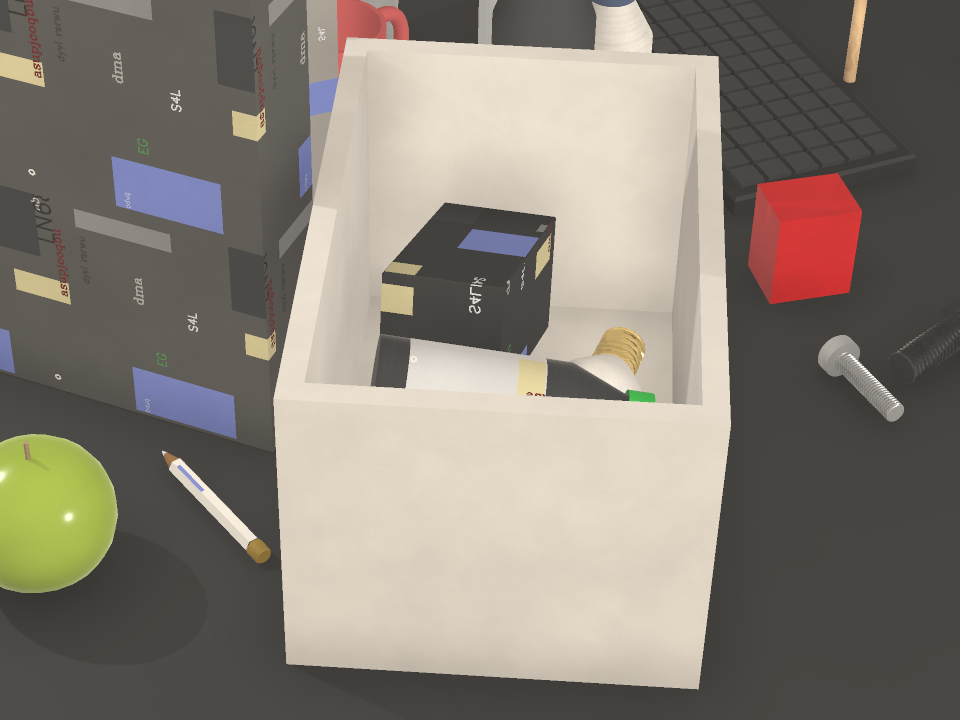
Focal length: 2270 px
how far away is the pencil at <218, 509> from the camera in this shot
Answer:
117.1 cm.
Give the depth of the spot at pixel <718, 305> relative to the camera.
Answer:
105.1 cm.
Please tell me the depth of the spot at pixel <671, 392> as seen from the camera.
Answer:
126.0 cm.
